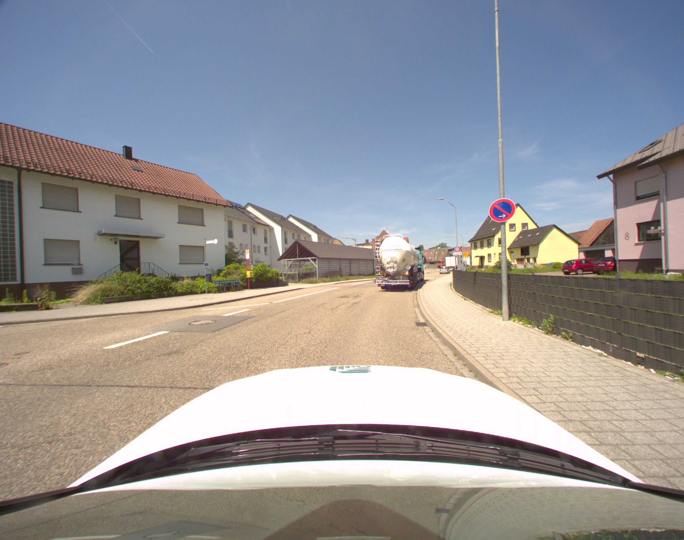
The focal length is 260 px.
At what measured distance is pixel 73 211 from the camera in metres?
13.6

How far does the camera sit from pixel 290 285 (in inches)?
924

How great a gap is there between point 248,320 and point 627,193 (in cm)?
2613

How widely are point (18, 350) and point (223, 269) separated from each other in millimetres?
14682

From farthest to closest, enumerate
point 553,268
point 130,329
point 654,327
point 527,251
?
point 527,251 → point 553,268 → point 130,329 → point 654,327

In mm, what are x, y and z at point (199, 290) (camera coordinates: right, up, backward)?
(-8777, -1303, -15230)

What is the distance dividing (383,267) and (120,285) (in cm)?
1422

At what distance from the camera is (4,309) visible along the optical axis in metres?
9.29

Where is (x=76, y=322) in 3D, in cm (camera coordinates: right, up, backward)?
(-846, -167, -801)

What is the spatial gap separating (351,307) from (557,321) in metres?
6.78

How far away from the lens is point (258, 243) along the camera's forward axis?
38.0m

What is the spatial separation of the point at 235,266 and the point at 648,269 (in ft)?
93.6

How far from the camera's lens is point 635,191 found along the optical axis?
17.8 metres

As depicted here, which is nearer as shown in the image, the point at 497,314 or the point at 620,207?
the point at 497,314

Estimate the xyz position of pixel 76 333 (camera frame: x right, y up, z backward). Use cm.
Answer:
(-676, -159, -640)

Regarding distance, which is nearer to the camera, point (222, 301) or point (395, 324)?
point (395, 324)

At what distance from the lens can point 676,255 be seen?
46.8 feet

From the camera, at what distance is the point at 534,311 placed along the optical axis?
19.0 feet

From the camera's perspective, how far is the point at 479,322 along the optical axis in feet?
21.2

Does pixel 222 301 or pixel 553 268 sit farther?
pixel 553 268

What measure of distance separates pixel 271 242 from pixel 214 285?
26.1 meters

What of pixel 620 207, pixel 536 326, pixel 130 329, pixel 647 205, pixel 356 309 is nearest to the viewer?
pixel 536 326

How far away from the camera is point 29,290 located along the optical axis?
12165 mm
